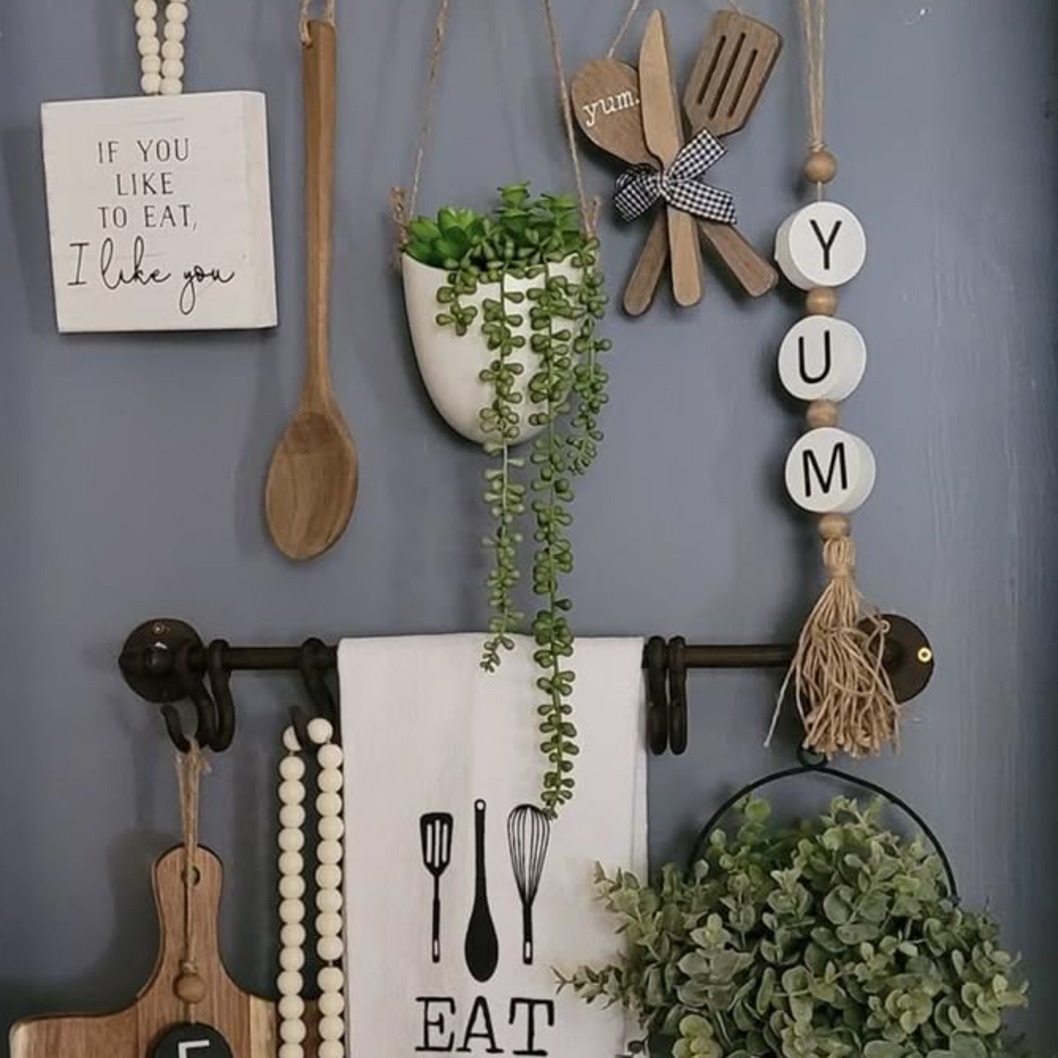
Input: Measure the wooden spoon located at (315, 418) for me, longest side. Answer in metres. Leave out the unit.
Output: 0.30
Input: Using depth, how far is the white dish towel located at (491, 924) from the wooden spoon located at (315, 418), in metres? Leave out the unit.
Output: 0.30
